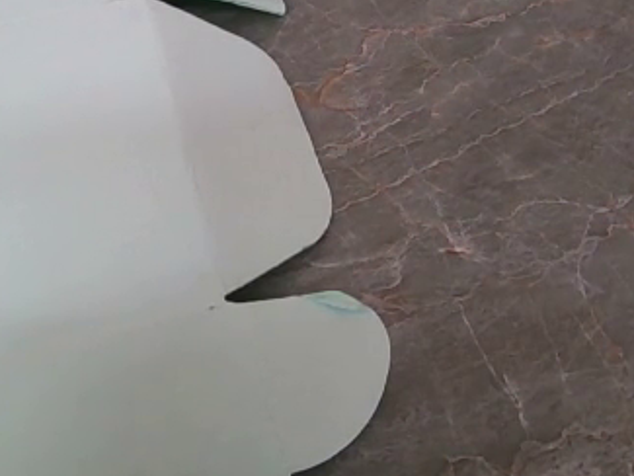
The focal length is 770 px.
Operator: Camera-to-surface at x=92, y=49 range? Use mm.
Robot: 203 mm
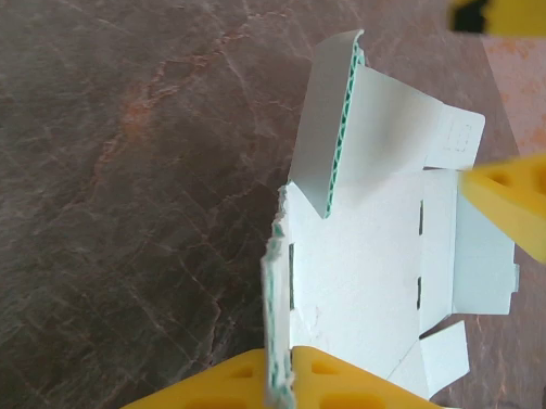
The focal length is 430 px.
Operator: Camera-to-surface at x=85, y=1 range? Use mm.
Robot: 148 mm
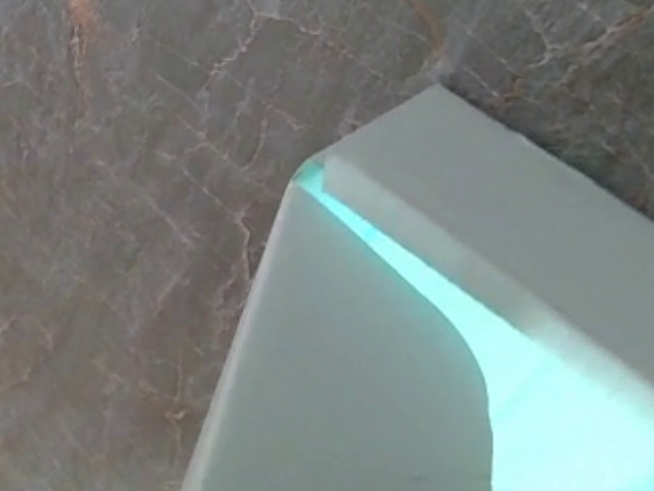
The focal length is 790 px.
Operator: Camera-to-surface at x=640, y=306 range? Use mm.
Robot: 123 mm
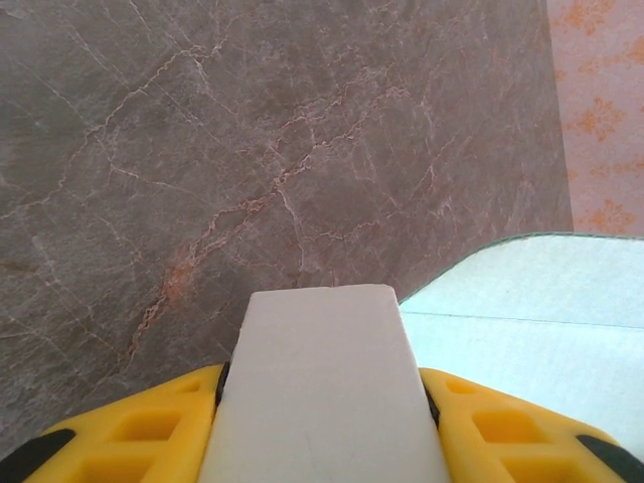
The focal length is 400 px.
Operator: Camera-to-surface at x=112, y=408 range? Use mm.
Robot: 70 mm
